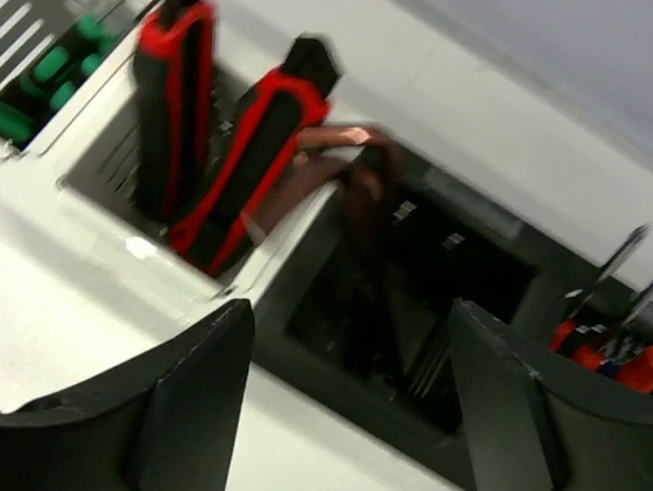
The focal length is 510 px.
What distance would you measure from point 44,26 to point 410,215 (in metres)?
0.208

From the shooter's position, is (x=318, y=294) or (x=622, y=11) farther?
(x=622, y=11)

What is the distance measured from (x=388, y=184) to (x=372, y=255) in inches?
1.31

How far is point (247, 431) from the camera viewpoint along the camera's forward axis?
0.303 meters

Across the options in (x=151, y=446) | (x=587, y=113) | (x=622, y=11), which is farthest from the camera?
(x=587, y=113)

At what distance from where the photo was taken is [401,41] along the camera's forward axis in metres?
0.364

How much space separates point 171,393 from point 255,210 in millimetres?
139

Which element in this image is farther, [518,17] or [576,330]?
[518,17]

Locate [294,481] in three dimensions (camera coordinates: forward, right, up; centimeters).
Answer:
(30.0, -1.8, -13.7)

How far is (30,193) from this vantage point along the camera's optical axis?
0.190 meters

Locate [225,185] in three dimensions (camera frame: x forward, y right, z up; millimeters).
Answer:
(224, -44, 26)

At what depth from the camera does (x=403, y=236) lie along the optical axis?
0.241 m

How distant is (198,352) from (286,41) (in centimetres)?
29.8

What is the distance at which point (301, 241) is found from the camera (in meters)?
0.197

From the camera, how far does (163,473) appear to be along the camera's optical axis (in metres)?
0.086

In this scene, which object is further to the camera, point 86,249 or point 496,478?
point 86,249

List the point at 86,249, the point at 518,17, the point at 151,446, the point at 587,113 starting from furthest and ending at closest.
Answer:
the point at 587,113
the point at 518,17
the point at 86,249
the point at 151,446

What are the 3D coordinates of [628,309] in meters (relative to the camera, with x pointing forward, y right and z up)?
(0.200, 0.121, -0.026)

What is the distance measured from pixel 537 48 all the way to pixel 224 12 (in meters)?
0.225

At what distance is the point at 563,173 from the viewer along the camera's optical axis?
35.8 centimetres

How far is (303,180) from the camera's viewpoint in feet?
0.660

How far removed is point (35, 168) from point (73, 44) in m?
0.064

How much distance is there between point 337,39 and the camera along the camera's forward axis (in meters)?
0.358
